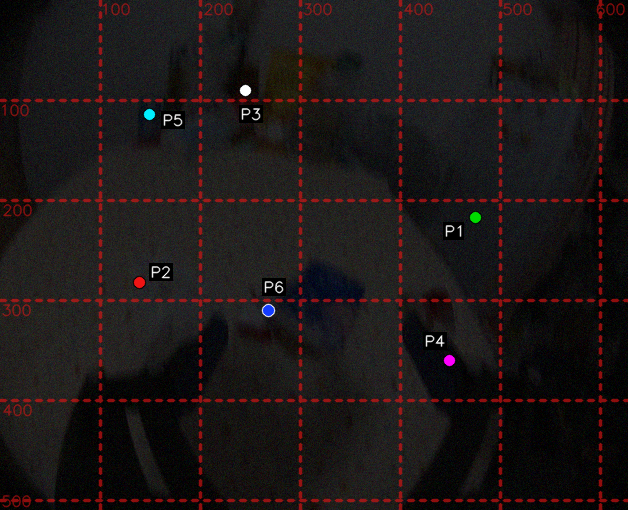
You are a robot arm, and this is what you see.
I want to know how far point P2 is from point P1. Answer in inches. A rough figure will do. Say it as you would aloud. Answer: Fifty-one inches.
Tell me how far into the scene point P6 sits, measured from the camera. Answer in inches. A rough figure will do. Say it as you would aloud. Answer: Eight inches.
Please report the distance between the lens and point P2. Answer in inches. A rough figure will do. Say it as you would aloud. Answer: Seven inches.
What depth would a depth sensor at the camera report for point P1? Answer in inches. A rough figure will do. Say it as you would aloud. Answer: Thirty-nine inches.
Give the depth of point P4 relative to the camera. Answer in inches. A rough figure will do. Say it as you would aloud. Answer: Three inches.
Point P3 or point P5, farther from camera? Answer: Point P3.
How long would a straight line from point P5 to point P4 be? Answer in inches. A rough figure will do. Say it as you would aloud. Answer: Twenty-seven inches.
